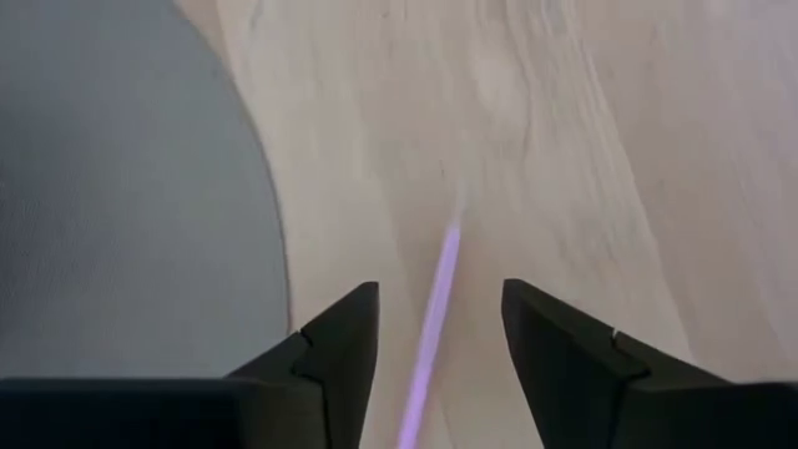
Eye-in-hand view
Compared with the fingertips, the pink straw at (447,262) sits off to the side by 8 mm to the right.
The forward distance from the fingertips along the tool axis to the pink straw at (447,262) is 48 mm.
